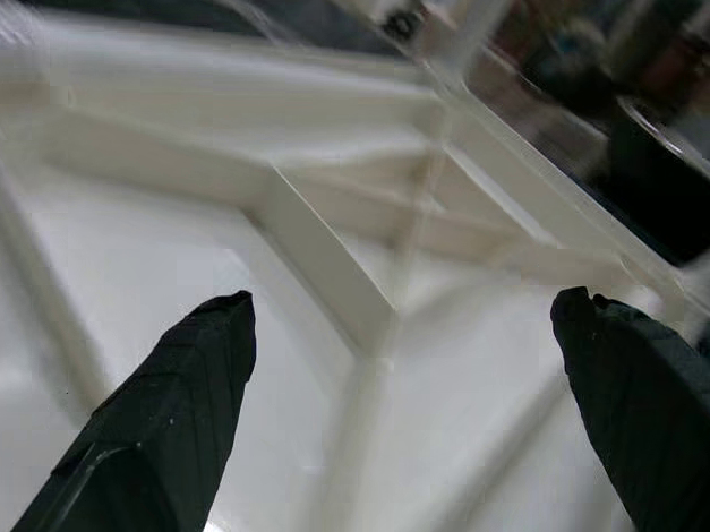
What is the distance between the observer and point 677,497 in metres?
0.066

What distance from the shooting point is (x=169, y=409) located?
63mm

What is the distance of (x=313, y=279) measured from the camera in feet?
0.639

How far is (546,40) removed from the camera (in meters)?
0.885

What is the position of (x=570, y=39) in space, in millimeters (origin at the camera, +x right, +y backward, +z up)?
(416, -872, 439)

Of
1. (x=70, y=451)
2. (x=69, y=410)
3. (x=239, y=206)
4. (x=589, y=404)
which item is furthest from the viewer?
(x=239, y=206)

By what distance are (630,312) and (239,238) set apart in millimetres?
151

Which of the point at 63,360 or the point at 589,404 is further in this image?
the point at 63,360

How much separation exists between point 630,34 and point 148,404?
107.8 centimetres

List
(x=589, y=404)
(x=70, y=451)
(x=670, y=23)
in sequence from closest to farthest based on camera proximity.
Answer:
(x=70, y=451), (x=589, y=404), (x=670, y=23)

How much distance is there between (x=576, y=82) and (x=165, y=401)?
103.1 centimetres

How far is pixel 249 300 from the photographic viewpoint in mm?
99

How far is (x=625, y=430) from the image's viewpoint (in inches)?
3.03

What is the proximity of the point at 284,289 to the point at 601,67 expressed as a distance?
37.59 inches

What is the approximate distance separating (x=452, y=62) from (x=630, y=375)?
0.402 meters

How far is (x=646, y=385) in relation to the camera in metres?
0.073

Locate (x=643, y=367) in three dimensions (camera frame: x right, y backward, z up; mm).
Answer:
(47, -74, -16)

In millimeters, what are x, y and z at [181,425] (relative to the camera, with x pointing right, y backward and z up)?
(-25, -66, -23)

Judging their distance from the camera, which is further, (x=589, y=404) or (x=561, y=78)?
(x=561, y=78)

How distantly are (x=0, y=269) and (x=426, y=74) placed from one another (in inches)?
14.38

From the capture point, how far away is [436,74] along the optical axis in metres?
0.416

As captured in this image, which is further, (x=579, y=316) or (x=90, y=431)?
(x=579, y=316)

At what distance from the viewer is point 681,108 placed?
31.93 inches
